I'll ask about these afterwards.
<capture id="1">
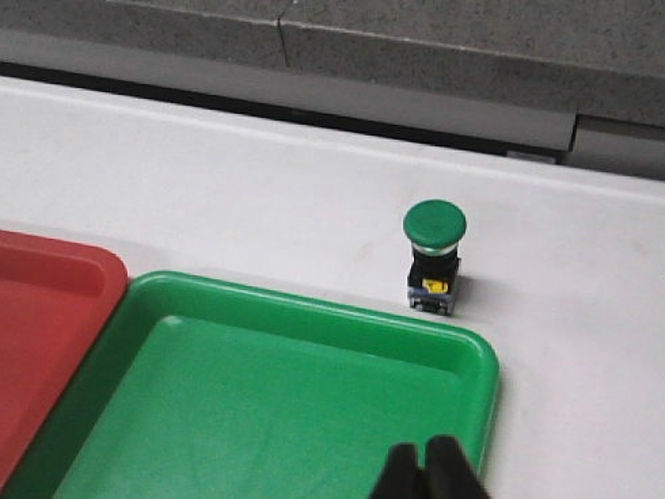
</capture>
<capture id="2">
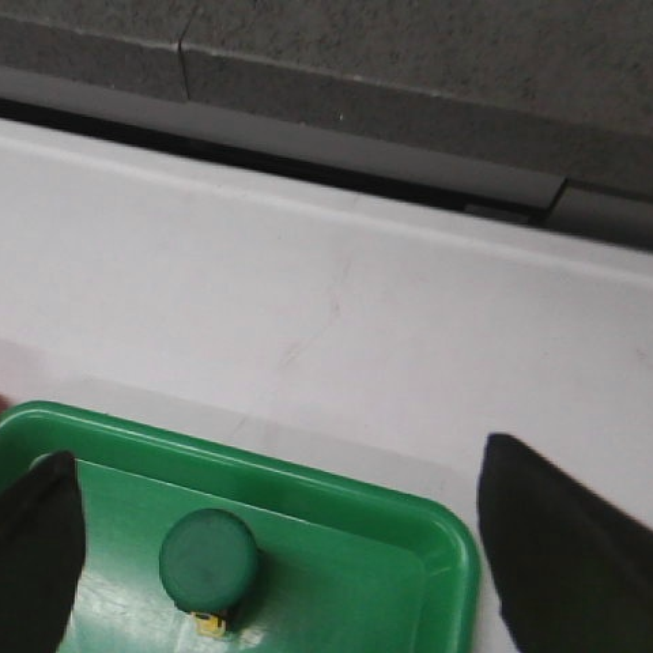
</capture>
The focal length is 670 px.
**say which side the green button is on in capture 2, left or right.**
Left.

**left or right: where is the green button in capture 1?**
Right.

